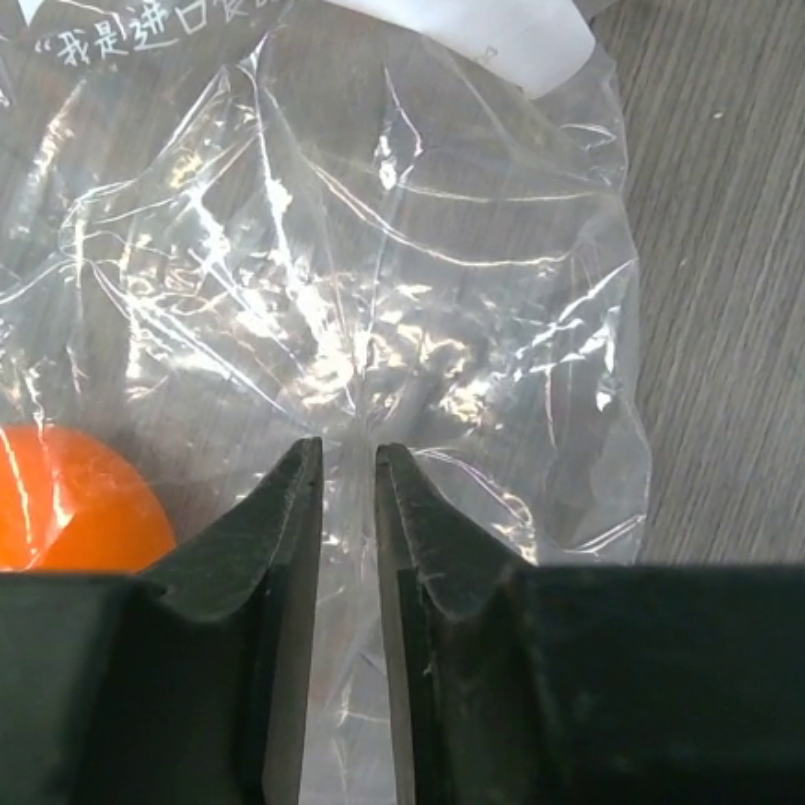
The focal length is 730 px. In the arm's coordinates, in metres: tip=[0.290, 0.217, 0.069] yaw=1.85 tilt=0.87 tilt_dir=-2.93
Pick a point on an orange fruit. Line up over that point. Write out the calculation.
Orange fruit: at (24, 496)
Where the gripper would land: (334, 431)
Gap right in the image: about -0.068 m
Gap up in the image: about -0.008 m
Image right, in the arm's axes = (cos(yaw), sin(yaw)) = (cos(1.85), sin(1.85)) = (-0.276, 0.961)
Image up, in the arm's axes = (-sin(yaw), cos(yaw)) = (-0.961, -0.276)
Move = gap right * image right + gap up * image up = -0.068 * (-0.276, 0.961) + (-0.008) * (-0.961, -0.276) = (0.026, -0.063) m
Goal = tip + move = (0.290, 0.217) + (0.026, -0.063) = (0.316, 0.154) m
Distance to move = sqrt(0.026^2 + (-0.063)^2) = 0.068 m
Already lined up (within 0.02 m)? 0.068 >= 0.02, so no
